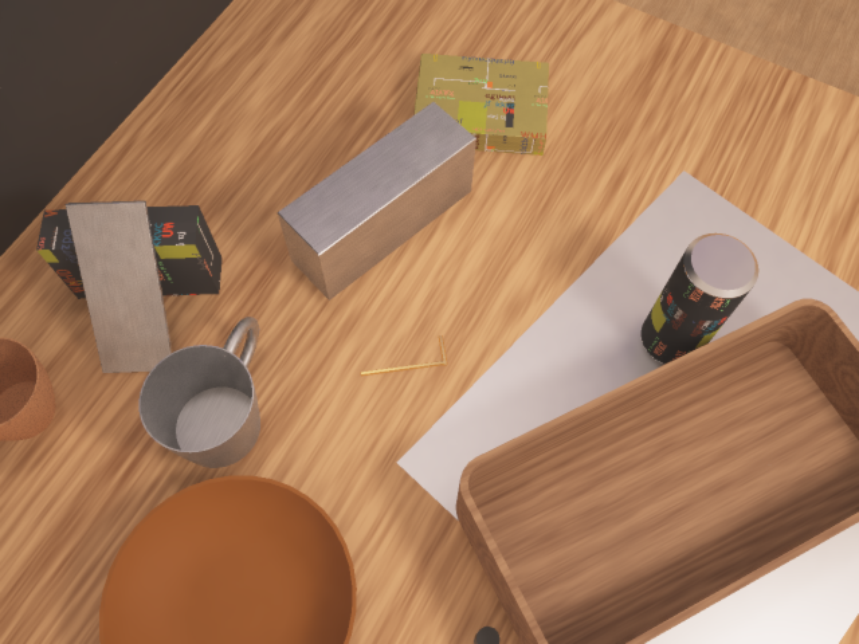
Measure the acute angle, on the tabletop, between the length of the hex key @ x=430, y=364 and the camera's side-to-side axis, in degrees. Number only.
8
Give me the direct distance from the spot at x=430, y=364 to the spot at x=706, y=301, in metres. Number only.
0.23
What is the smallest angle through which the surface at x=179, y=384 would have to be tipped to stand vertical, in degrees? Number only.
7
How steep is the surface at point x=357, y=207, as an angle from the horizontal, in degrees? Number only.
0
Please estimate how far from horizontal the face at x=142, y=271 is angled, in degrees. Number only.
51
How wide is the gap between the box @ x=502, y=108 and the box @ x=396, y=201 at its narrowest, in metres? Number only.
0.01
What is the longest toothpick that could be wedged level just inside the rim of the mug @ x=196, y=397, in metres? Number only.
0.08
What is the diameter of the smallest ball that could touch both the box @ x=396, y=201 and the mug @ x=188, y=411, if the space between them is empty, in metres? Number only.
0.06
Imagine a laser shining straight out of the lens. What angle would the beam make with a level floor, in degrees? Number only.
65
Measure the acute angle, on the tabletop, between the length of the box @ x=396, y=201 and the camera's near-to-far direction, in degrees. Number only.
47
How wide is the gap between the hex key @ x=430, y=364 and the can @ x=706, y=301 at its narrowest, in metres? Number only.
0.17
